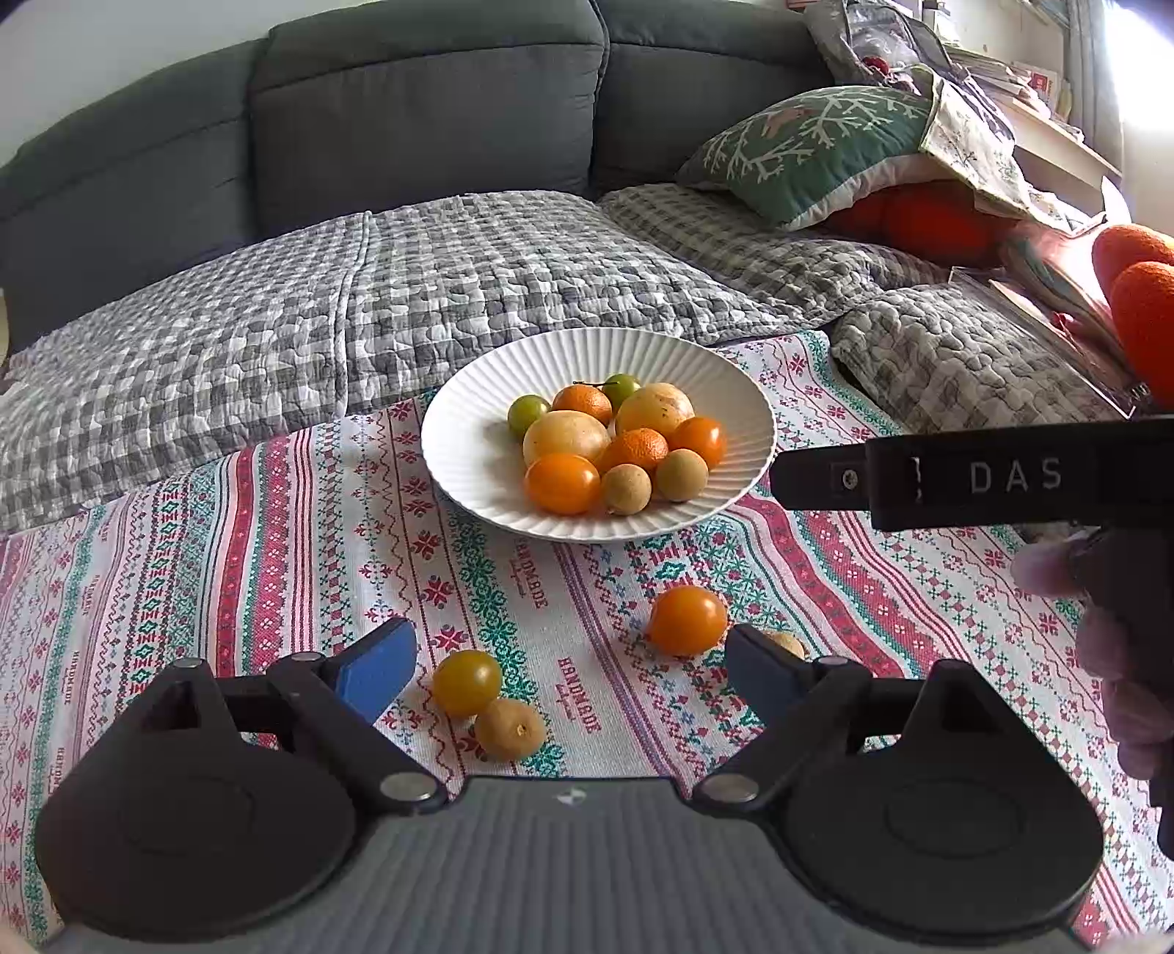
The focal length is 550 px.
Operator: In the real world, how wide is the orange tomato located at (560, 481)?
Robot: 38 mm.
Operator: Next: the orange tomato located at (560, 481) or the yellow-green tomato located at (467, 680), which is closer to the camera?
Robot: The yellow-green tomato.
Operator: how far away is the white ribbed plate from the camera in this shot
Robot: 329 mm.
